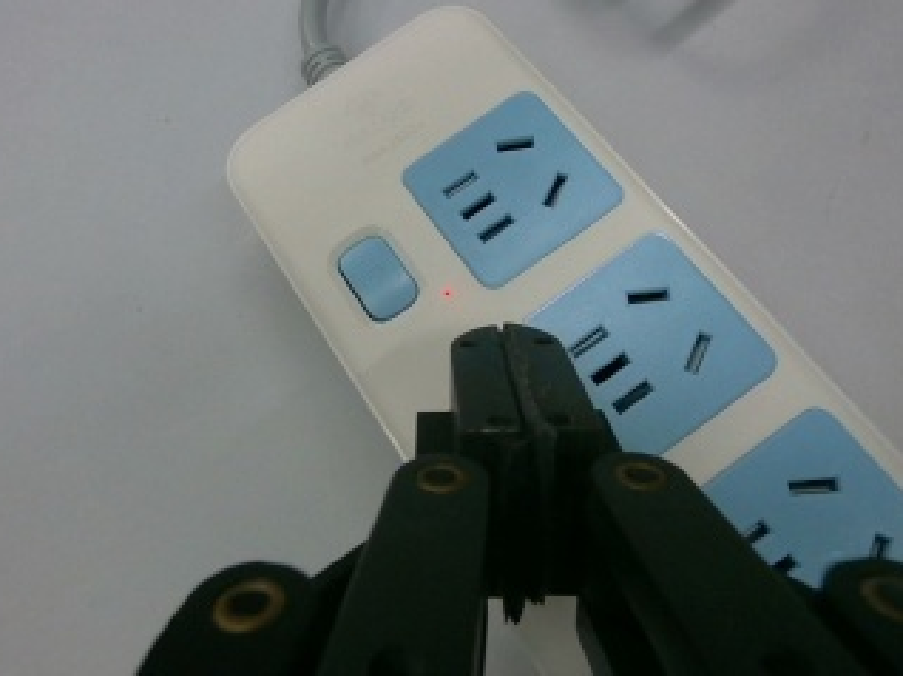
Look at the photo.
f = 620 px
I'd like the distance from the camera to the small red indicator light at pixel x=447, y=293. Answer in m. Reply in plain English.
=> From the viewpoint of this photo, the small red indicator light at pixel x=447, y=293 is 0.122 m away.
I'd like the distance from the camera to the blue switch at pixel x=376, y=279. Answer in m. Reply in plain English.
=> From the viewpoint of this photo, the blue switch at pixel x=376, y=279 is 0.125 m away.
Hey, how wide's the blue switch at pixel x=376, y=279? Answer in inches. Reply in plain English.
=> Side to side, the width of the blue switch at pixel x=376, y=279 is about 0.5 in.
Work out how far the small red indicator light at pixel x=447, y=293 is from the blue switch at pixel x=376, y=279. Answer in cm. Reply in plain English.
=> The Euclidean distance from the small red indicator light at pixel x=447, y=293 to the blue switch at pixel x=376, y=279 measures 1.5 cm.
